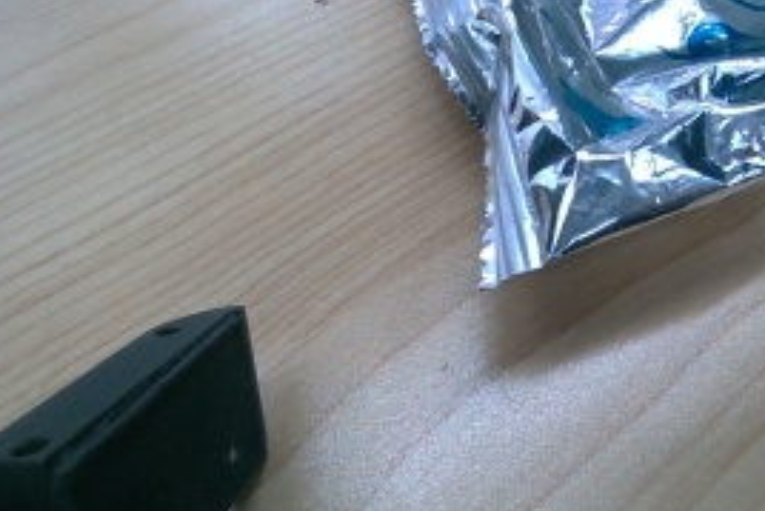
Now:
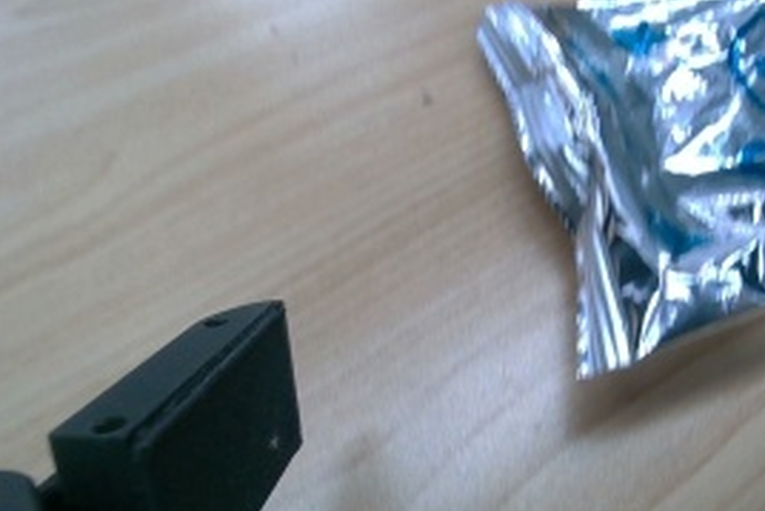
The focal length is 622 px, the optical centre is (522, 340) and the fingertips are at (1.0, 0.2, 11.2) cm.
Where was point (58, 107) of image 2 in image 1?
out of view
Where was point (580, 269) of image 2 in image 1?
[488, 169]
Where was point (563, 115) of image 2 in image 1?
out of view
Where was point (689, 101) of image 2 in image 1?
out of view
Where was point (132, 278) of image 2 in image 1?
out of view
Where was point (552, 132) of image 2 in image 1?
[455, 14]
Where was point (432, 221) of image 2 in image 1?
[321, 133]
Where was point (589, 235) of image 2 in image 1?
[497, 125]
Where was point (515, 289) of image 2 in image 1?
[420, 206]
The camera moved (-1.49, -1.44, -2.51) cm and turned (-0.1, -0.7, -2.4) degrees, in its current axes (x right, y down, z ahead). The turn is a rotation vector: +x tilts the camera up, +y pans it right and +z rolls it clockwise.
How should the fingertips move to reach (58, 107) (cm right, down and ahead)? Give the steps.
In image 1: out of view, so can't triangulate
Depth by eye ≈ 15.9 cm
Right of the camera = (x - centre x) * depth / focal length = (58 - 522) * 15.9 / 622 = -11.9 cm
Down from the camera = (y - centre y) * depth / focal length = (107 - 340) * 15.9 / 622 = -6.0 cm
From the fingertips = (right, down, depth) - fingertips = (-11.9, -6.0, 15.9) - (1.0, 0.2, 11.2) = (-12.9, -6.2, 4.7) cm
Would the fingertips close on that exact spot? no
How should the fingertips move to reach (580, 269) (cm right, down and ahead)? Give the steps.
In image 1: (488, 169)
Lens distortion: small
With the camera's turn undone = (488, 169) rotated by (0.1, 0.7, 2.4) degrees = (503, 167)
Parallax in y = 167 - 269 = -102 px
Pixels from centre = 167 - 340 = -173 px
Depth = (focal length * move down - pixels from centre * move ahead) / parallax = (622 * (-1.44) - (-173) * (-2.51)) / (-102) = (-895.68 - 434.23) / (-102) = -1329.91 / (-102) = 13.0 cm
Right of the camera = (x - centre x) * depth / focal length = (580 - 522) * 13.0 / 622 = 1.2 cm
Down from the camera = (y - centre y) * depth / focal length = (269 - 340) * 13.0 / 622 = -1.5 cm
From the fingertips = (right, down, depth) - fingertips = (1.2, -1.5, 13.0) - (1.0, 0.2, 11.2) = (0.2, -1.7, 1.8) cm
Would the fingertips close on that exact spot? no
